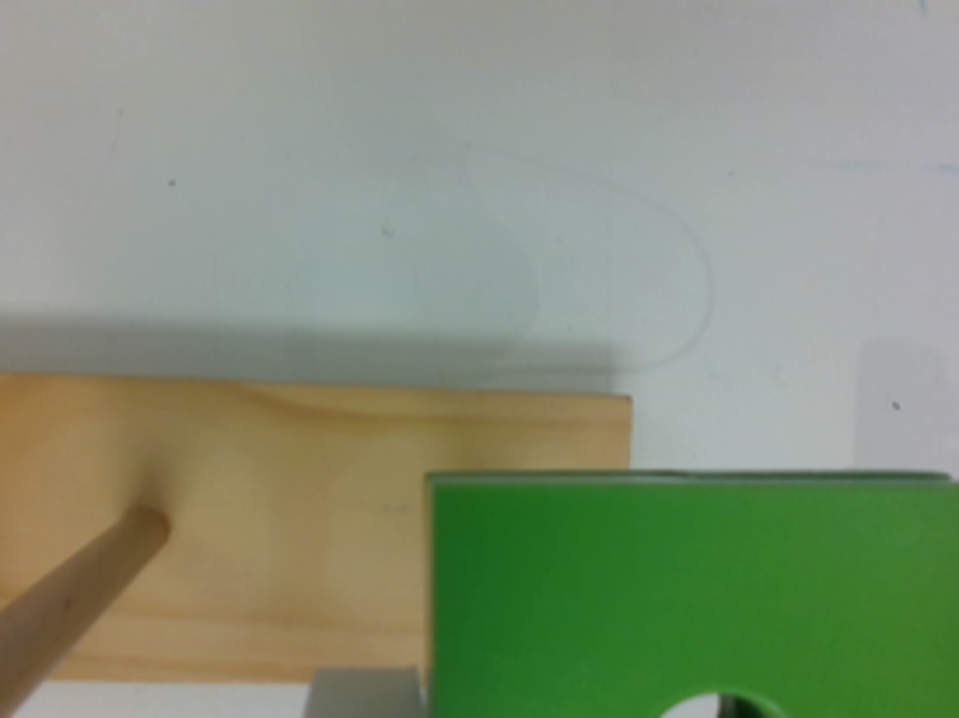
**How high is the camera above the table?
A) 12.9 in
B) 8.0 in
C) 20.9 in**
A

